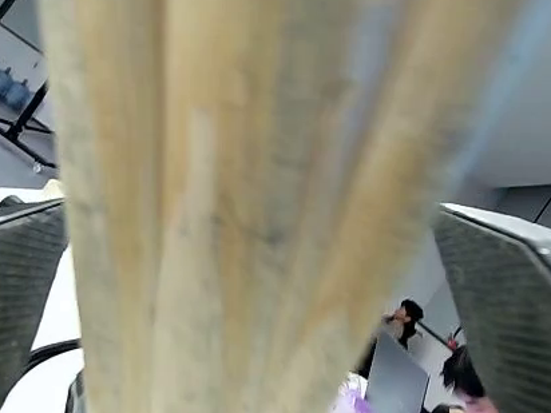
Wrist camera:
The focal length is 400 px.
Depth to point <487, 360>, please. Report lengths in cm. 7.8cm
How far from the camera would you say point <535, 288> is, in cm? 6.3cm
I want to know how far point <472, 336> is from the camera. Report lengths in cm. 8.2cm
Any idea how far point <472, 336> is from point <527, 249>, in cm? 2.6cm
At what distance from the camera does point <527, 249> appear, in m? 0.065m
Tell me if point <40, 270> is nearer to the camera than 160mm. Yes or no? Yes
